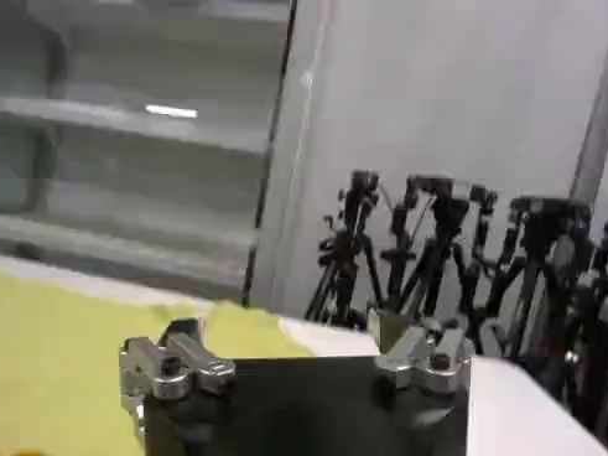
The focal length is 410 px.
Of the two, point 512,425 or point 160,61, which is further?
point 160,61

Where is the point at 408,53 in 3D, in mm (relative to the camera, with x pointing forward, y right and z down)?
(1560, 386, -648)

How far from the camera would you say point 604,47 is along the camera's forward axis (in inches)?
59.68

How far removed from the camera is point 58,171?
1.301m

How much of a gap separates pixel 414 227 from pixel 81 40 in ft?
4.117

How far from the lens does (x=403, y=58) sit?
1.564 metres

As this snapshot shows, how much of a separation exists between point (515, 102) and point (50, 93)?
165.6cm

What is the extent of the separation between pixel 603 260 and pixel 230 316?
1.183 m

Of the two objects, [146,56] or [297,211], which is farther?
[297,211]

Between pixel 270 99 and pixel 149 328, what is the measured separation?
1.043 metres

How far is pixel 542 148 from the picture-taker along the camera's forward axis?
5.190 feet

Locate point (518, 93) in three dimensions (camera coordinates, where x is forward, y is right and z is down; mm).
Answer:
(1557, 788, -495)

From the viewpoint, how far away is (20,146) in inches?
51.17

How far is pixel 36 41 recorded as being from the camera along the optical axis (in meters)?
1.355

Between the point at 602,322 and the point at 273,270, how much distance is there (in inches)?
35.89

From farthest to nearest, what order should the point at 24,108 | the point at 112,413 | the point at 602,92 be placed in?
1. the point at 602,92
2. the point at 24,108
3. the point at 112,413

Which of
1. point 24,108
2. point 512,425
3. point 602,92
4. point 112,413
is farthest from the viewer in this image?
point 602,92

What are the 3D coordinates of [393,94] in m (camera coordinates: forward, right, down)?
(1.584, 0.336, -0.504)

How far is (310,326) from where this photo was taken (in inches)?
19.33

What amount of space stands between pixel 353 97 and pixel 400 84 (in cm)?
18.1

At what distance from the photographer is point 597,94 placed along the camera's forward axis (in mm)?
1541

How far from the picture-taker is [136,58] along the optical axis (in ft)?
4.492

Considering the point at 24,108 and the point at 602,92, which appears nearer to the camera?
the point at 24,108
